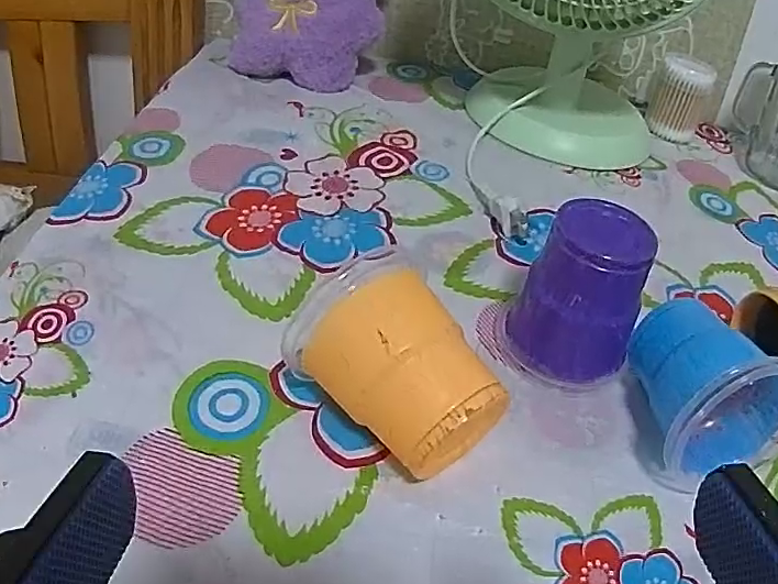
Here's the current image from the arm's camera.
Q: After turning this image a quarter turn counterclockwise, is the orange cup at [404, 371] above or below the cotton-swab jar?
A: Below
Q: With y measured upward from the image's bottom edge, which of the orange cup at [404, 371] or the cotton-swab jar comes first when sorting by y ascending?
A: The orange cup
Q: Suppose a depth-based mist overlay is applied to the picture. Which of the cotton-swab jar or the purple cup at [579, 289] would be hidden less by the mist?
A: The purple cup
Q: If a cloth is pulled across the picture starting from the left edge, which gets covered first: the orange cup at [404, 371] or the blue cup at [718, 382]?
A: The orange cup
Q: If the robot grabbed at the view's centre and missed the cotton-swab jar, which way should the next attempt move, left or right?
A: Right
Q: The arm must reach the blue cup at [718, 382], starting from the purple cup at [579, 289]; which direction across the image is that, left or right?
A: Right
